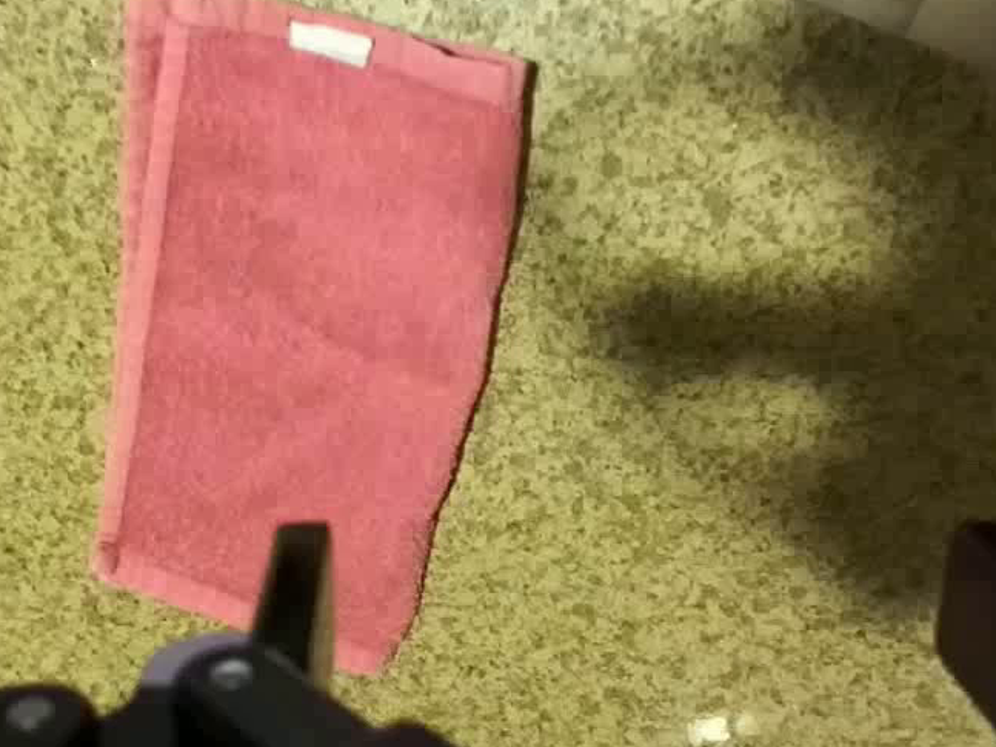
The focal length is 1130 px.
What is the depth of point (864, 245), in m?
0.40
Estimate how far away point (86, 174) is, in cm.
43.7
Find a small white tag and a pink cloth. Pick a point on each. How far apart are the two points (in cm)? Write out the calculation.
Small white tag: at (333, 42), depth ≈ 40.1 cm
Pink cloth: at (319, 170), depth ≈ 42.2 cm
Gap in the image plane ≈ 4.1 cm
Depth gap = 42.2 - 40.1 = 2.1 cm
Total distance = √(gap in the image plane² + depth gap²) = √(4.1² + 2.1²) = 4.6 cm
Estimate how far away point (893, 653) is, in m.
0.47
